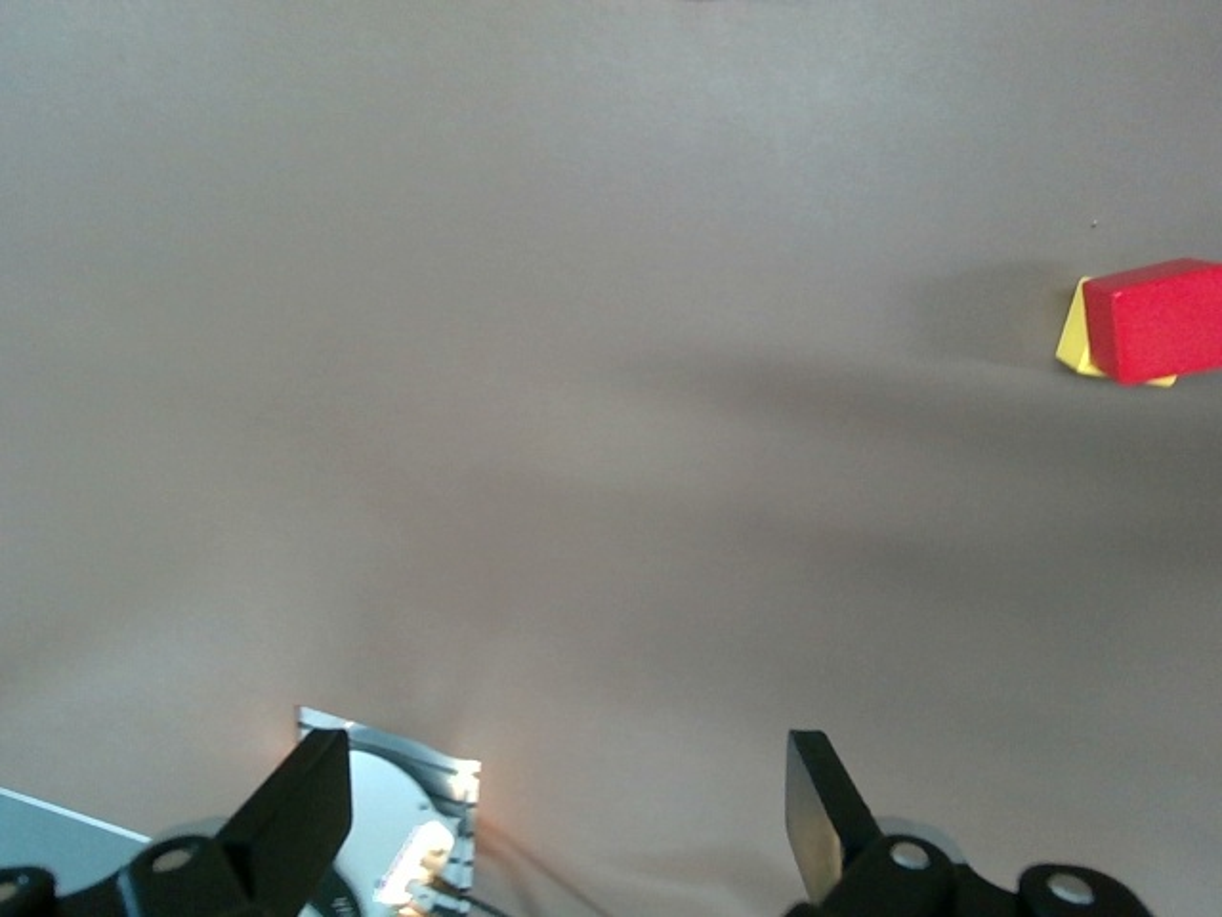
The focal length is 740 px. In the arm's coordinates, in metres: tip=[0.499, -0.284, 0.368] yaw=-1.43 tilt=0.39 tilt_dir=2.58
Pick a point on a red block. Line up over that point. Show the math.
Red block: pixel (1152, 316)
Going straight down, the gripper lands at: (743, 355)
Error right in the image ≈ 0.205 m
Error up in the image ≈ 0.050 m
Image right, in the arm's axes = (cos(yaw), sin(yaw)) = (cos(-1.43), sin(-1.43)) = (0.140, -0.990)
Image up, in the arm's axes = (-sin(yaw), cos(yaw)) = (0.990, 0.140)
Move = error right · image right + error up · image up = 0.205 · (0.140, -0.990) + 0.050 · (0.990, 0.140) = (0.078, -0.196) m
New position = tip + move = (0.499, -0.284) + (0.078, -0.196) = (0.577, -0.480) m
Distance to move = √(0.078² + (-0.196)²) = 0.211 m
Already lined up (within 0.02 m)? 0.211 ≥ 0.02, so no
